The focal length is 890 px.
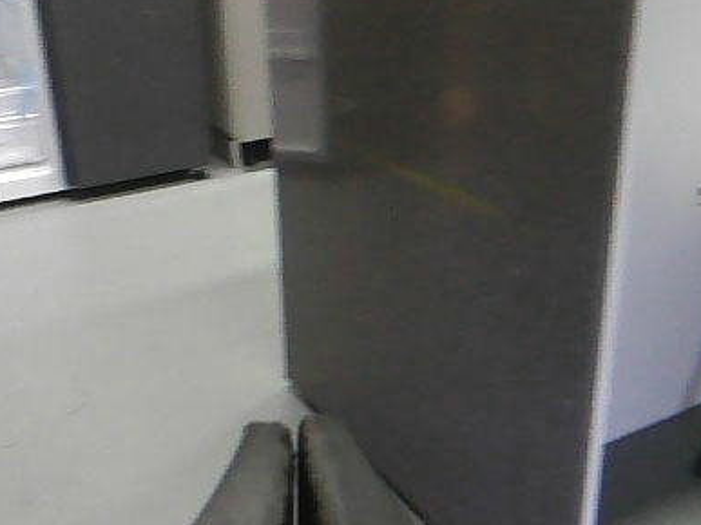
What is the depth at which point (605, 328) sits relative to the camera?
1.042 metres

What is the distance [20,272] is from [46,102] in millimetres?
623

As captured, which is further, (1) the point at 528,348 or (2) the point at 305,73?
(2) the point at 305,73

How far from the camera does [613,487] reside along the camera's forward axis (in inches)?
61.54

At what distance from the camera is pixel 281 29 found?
1.477 m

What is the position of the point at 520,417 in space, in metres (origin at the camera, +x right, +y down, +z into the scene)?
(0.223, 0.204, 1.199)

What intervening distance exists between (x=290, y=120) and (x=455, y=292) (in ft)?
1.556

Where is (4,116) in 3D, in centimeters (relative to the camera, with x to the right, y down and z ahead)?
(-105.6, -44.6, 267.6)

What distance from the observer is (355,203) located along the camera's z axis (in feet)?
4.645

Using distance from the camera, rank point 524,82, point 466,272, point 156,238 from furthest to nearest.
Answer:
point 156,238 > point 466,272 > point 524,82

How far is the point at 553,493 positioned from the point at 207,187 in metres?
1.939

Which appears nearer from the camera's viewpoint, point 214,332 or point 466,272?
point 466,272

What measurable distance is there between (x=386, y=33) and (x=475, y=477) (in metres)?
0.648

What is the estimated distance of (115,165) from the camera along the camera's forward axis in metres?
2.796

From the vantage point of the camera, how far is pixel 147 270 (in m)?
2.321

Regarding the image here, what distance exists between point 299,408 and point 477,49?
35.45 inches

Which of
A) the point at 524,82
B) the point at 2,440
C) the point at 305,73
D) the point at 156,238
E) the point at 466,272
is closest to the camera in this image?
the point at 524,82

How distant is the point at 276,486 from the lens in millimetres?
96

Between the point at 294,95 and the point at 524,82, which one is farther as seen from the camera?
the point at 294,95

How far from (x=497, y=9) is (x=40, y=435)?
3.837 ft

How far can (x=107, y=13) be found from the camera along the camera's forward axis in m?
2.614

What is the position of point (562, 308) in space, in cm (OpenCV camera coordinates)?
(25.0, 5.5, 107.9)

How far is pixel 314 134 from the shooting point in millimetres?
1475
